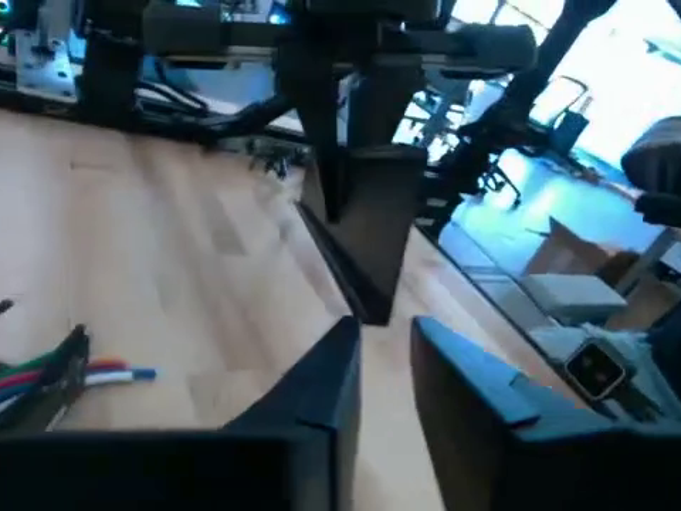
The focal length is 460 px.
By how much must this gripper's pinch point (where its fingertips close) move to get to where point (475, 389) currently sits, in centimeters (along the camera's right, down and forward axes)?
(0.8, 0.0, -4.0)

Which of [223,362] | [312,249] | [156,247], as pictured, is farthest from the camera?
[312,249]

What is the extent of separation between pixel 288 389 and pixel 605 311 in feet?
2.840

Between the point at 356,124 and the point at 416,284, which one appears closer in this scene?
the point at 356,124

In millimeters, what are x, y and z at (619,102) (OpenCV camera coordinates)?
(1979, -1082, 3196)

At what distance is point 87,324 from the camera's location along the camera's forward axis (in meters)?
0.273

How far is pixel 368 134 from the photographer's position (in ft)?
0.764

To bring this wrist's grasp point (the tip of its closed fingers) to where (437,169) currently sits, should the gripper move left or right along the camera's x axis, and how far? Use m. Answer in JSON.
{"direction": "right", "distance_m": 0.145}

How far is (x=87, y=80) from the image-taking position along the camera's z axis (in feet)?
1.521

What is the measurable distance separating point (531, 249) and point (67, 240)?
246.6 cm

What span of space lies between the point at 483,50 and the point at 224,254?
24.8cm

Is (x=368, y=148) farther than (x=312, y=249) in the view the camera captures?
No

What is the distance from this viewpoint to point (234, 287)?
0.354m

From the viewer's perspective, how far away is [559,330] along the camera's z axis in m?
0.535

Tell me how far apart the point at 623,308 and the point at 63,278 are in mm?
868

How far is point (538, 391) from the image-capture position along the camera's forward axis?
0.225 feet

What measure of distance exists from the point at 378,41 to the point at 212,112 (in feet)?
1.344

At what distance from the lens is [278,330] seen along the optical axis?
0.334 meters

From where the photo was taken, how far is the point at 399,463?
272 mm

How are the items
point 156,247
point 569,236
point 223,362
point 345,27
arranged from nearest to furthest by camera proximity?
point 345,27 < point 223,362 < point 156,247 < point 569,236

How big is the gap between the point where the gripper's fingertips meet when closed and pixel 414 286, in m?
0.369

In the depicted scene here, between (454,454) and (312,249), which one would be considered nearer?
(454,454)

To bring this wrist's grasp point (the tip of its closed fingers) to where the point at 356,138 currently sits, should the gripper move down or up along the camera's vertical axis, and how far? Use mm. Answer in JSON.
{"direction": "up", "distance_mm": 79}

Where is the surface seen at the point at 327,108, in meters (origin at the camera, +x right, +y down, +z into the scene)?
(-0.006, -0.071, 0.222)

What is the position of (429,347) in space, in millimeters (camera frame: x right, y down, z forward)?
(17, 18, 89)

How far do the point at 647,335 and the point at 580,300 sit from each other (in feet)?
0.594

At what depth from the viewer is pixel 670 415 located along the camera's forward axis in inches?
17.91
